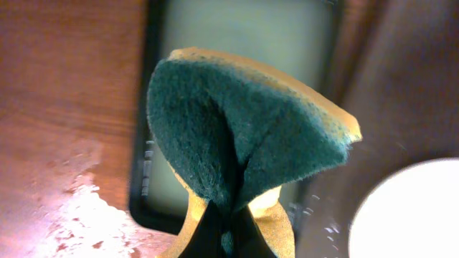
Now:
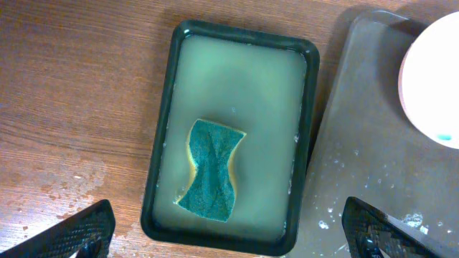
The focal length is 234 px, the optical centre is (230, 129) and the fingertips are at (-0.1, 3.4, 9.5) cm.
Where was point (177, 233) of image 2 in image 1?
[166, 218]
